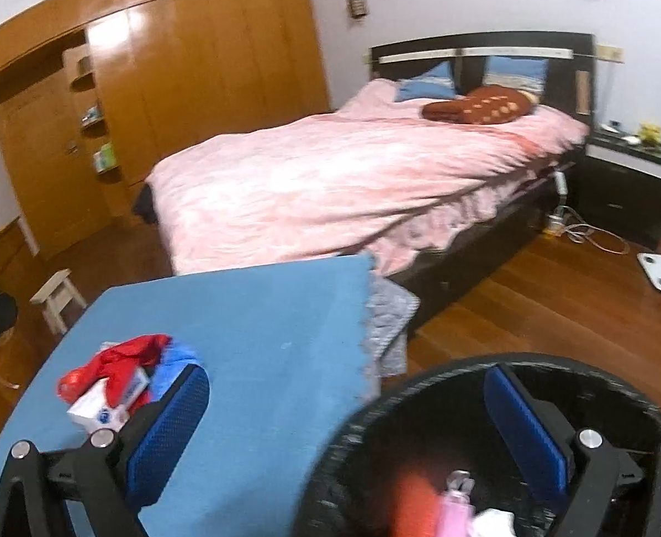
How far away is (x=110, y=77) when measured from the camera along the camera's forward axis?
2155 millimetres

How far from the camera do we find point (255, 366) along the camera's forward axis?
1.267 feet

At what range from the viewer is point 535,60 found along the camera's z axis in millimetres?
1407

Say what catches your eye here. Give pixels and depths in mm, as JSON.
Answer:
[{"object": "black bin", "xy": [335, 475], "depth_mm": 231}]

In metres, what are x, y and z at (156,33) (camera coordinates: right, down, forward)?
(-1.601, -2.112, 2.198)

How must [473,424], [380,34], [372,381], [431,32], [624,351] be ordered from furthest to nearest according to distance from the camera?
[380,34] > [431,32] > [624,351] > [372,381] > [473,424]

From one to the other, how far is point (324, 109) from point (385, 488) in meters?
3.755

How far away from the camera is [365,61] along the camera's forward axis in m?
2.714

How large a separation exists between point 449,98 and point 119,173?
2.914 meters

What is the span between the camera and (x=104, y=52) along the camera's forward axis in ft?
6.585

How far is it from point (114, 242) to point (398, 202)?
2.729 metres

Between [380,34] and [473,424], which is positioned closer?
[473,424]

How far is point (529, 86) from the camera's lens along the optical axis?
1414mm

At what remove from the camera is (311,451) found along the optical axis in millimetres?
279

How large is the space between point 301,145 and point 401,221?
0.732 m

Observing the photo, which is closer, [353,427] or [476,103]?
[353,427]

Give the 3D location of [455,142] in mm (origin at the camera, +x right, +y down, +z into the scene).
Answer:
(434, -445, 1071)

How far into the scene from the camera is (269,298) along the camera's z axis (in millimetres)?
501
